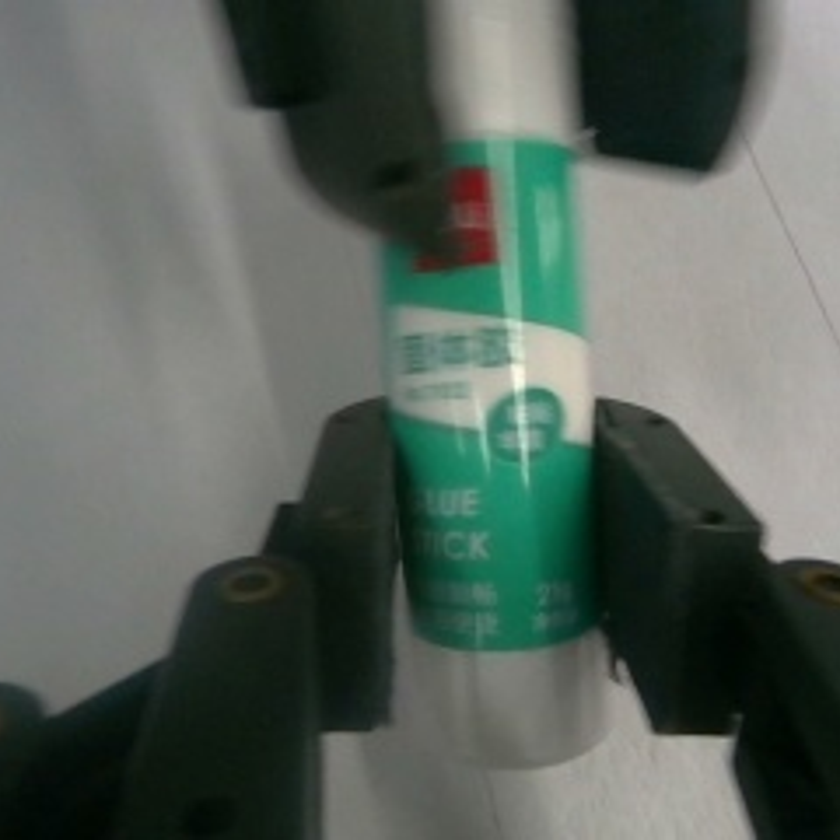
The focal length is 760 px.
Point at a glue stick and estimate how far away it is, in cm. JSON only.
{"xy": [484, 323], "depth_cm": 7.4}
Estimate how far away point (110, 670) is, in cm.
11.5
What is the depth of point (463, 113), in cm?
7.1
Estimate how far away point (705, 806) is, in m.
0.121
